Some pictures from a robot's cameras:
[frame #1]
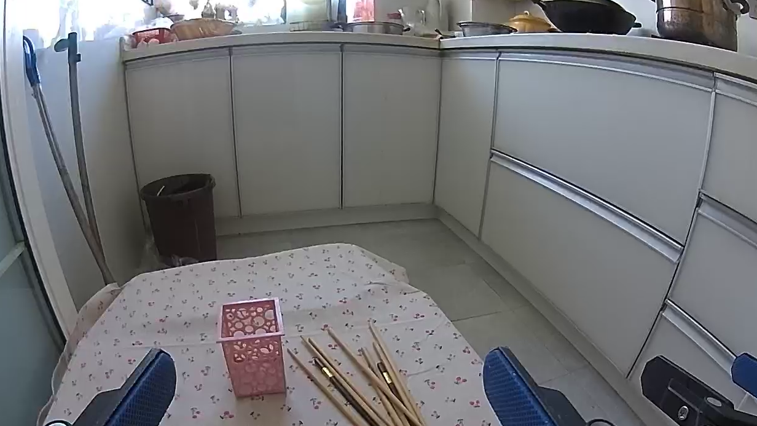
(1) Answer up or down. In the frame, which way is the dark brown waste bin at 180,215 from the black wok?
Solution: down
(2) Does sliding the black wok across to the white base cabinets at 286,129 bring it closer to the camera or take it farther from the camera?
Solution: farther
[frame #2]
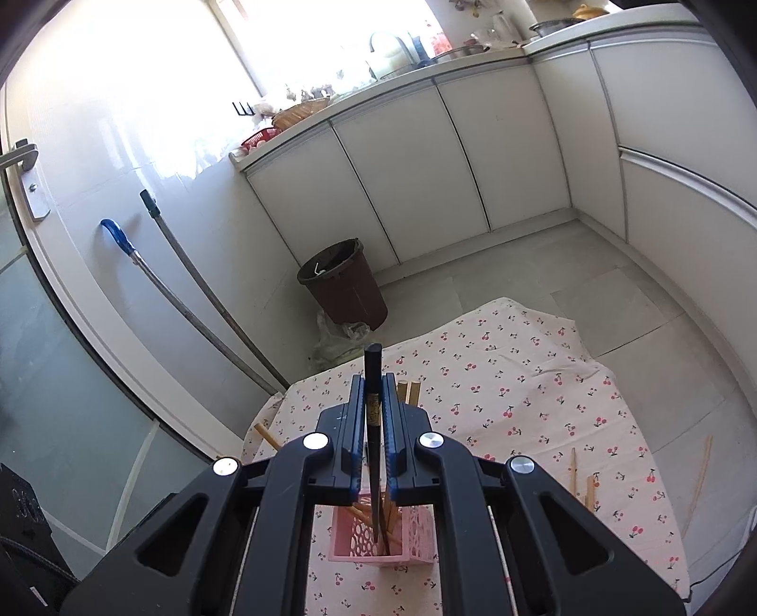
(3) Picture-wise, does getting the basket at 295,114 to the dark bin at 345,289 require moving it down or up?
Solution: down
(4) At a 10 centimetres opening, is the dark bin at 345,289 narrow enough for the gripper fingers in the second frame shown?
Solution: nope
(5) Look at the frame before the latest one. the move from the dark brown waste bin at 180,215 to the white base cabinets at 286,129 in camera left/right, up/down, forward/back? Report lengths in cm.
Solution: right 31.0 centimetres; up 33.7 centimetres; forward 22.9 centimetres
